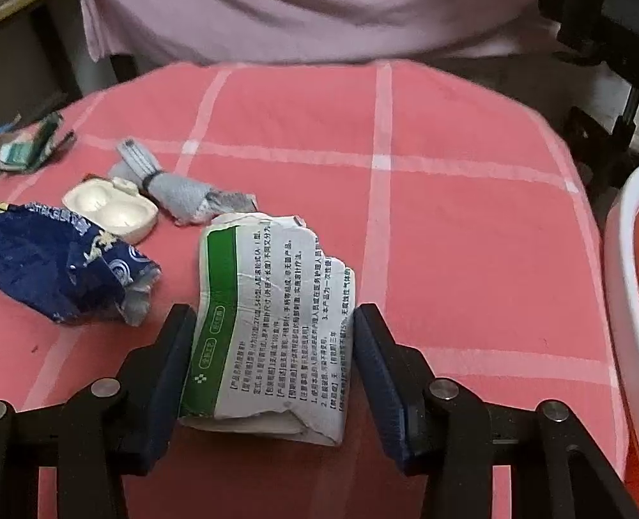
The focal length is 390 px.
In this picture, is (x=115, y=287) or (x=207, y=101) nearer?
(x=115, y=287)

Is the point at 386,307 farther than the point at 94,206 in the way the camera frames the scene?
No

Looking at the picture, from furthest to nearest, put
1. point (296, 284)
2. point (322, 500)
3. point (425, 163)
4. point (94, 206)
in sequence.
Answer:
point (425, 163) > point (94, 206) > point (296, 284) > point (322, 500)

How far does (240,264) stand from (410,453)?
75mm

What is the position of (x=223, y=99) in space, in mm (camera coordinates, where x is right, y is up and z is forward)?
(-58, 99, 224)

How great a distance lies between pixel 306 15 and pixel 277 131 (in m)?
0.752

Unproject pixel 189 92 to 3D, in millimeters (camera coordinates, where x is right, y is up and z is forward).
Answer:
(-86, 111, 235)

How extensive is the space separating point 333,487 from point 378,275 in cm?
7.7

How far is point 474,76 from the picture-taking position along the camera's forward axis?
0.906 m

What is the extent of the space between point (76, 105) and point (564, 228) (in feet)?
1.149

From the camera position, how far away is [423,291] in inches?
5.55

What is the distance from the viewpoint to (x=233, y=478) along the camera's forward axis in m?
0.100

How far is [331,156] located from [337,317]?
10.0 cm

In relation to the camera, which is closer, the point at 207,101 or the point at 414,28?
the point at 207,101

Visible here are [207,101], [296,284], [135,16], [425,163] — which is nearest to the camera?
[296,284]

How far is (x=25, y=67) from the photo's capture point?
89.8 centimetres

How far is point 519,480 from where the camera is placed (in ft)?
0.214

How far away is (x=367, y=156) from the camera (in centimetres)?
19.0

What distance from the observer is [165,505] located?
0.309 ft

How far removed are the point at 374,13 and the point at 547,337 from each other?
85.8 cm

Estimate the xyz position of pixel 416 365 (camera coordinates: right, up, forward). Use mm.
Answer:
(23, -26, 90)

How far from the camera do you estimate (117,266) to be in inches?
5.00

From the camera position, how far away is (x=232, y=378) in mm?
103
